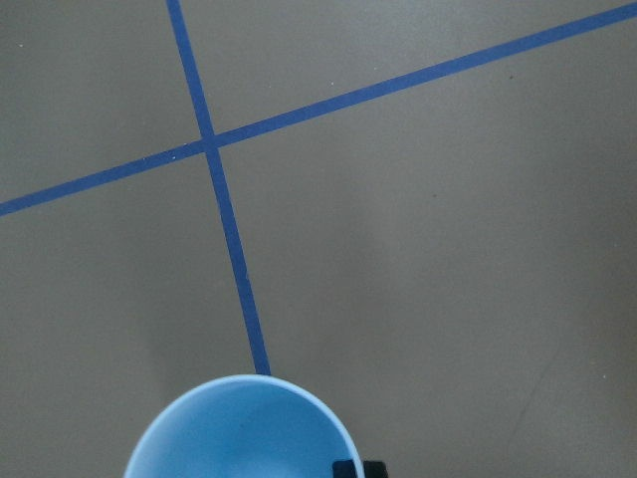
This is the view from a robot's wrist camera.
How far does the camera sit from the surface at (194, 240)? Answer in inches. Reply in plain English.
Looks like 13.1 inches.
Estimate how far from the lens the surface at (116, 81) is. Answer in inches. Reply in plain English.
About 14.0 inches.
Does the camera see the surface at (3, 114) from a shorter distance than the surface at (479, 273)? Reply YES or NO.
NO
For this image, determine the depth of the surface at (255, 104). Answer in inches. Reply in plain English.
Around 13.3 inches.
